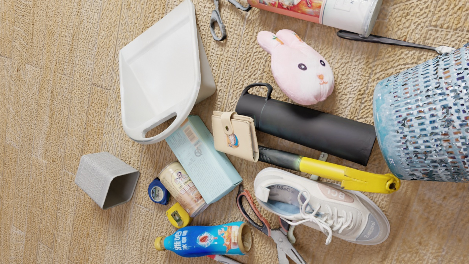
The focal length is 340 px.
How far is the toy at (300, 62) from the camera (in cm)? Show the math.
Edge pixels: (280, 29), (321, 101)
True size parallel to the image plane ~ 14.0 cm
Size in the image = sqrt((321 - 280)**2 + (101 - 29)**2) = 83 px
Depth = focal length * true size / size in the image = 340 * 14.0 / 83 = 57.3 cm
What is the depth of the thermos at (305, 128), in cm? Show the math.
Edge pixels: (238, 98), (371, 152)
True size parallel to the image plane ~ 24.9 cm
Size in the image = sqrt((371 - 238)**2 + (152 - 98)**2) = 144 px
Depth = focal length * true size / size in the image = 340 * 24.9 / 144 = 58.8 cm
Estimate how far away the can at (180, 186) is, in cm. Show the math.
Edge pixels: (165, 166), (198, 214)
True size parallel to the image plane ~ 12.5 cm
Size in the image = sqrt((198 - 165)**2 + (214 - 166)**2) = 58 px
Depth = focal length * true size / size in the image = 340 * 12.5 / 58 = 73.3 cm
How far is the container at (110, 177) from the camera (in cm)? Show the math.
Edge pixels: (78, 164), (132, 196)
True size parallel to the image plane ~ 14.6 cm
Size in the image = sqrt((132 - 78)**2 + (196 - 164)**2) = 63 px
Depth = focal length * true size / size in the image = 340 * 14.6 / 63 = 78.8 cm
